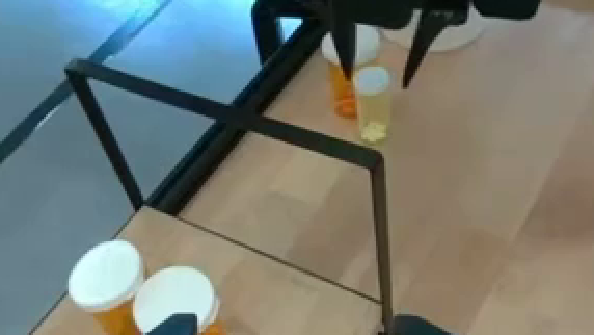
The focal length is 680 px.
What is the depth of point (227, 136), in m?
0.578
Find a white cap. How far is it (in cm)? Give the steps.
Location: (104, 275)
Edges: (70, 293), (140, 258)
Apparent size = sqrt((140 - 70)^2 + (293 - 258)^2) = 78 px
Physical size ≈ 4.4 cm
Distance = focal length * physical size / apparent size = 680 * 4.4 / 78 = 38.4 cm
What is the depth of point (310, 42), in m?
0.643
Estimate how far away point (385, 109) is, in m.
0.535
